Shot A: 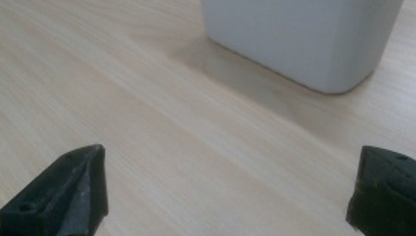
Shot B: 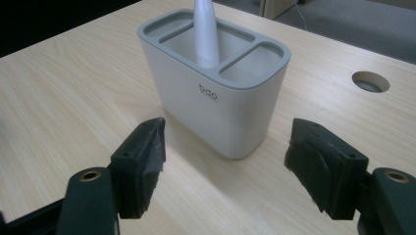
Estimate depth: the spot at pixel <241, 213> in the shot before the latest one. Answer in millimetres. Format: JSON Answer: {"result_mm": 178}
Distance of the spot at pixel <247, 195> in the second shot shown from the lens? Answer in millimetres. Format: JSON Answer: {"result_mm": 217}
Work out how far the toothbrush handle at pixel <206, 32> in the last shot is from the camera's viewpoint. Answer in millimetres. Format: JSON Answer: {"result_mm": 214}
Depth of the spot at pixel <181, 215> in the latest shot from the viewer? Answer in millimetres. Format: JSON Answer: {"result_mm": 208}
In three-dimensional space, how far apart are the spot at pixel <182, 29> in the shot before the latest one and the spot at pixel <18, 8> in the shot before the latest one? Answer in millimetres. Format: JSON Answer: {"result_mm": 216}
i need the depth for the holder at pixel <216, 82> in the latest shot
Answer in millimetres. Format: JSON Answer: {"result_mm": 160}
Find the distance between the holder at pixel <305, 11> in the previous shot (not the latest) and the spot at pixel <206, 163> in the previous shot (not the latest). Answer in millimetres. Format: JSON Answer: {"result_mm": 110}
